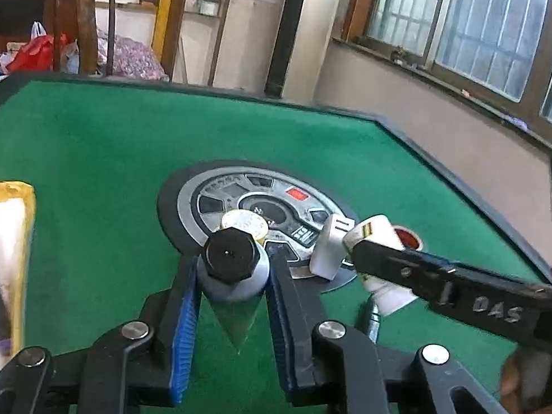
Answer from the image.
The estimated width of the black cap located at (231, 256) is 1.6 cm.
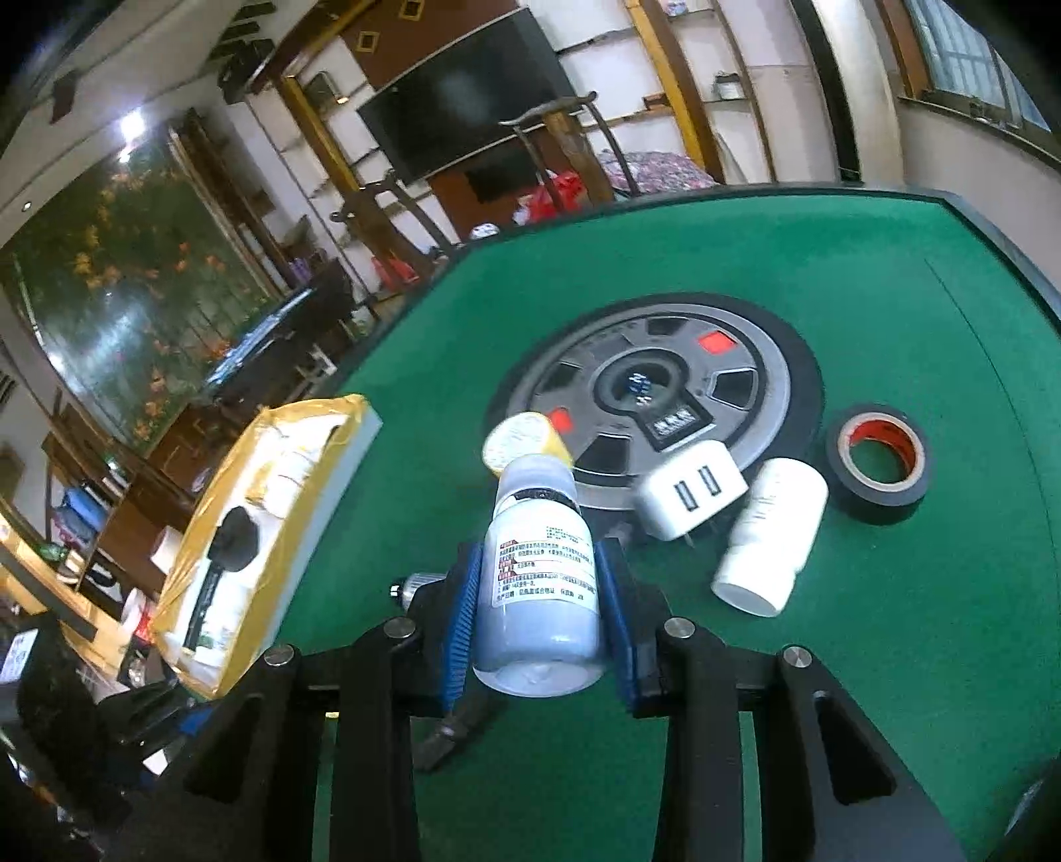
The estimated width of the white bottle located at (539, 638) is 2.8 cm.
